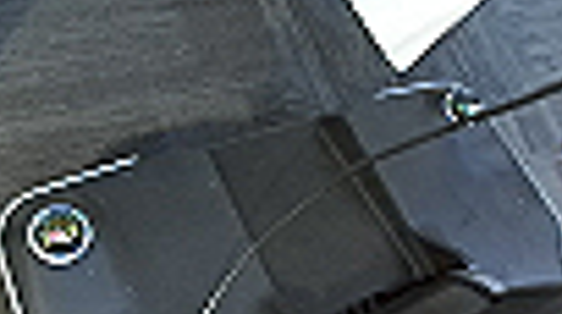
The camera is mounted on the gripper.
the spot at (19, 217) observed depth = 44.1 centimeters
camera depth of the spot at (261, 112) = 92.0 centimeters
distant one of the spot at (443, 300), the spot at (388, 239) = the spot at (388, 239)
measured distance the spot at (388, 239) to the spot at (19, 217) = 40.4 centimeters
the spot at (96, 223) depth = 46.5 centimeters
the spot at (96, 223) distance from the spot at (261, 112) = 49.8 centimeters
measured depth of the spot at (553, 107) = 125.3 centimeters
the spot at (212, 90) distance from lens = 89.7 centimeters
